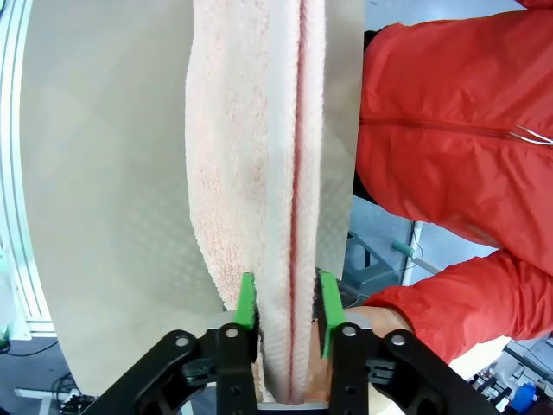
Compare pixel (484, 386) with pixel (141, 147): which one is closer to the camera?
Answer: pixel (141, 147)
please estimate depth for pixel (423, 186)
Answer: roughly 0.459 m
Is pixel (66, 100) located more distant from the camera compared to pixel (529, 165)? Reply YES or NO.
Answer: YES
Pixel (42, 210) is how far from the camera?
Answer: roughly 0.403 m
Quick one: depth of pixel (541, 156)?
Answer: roughly 0.280 m
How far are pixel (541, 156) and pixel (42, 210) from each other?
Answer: roughly 0.714 m
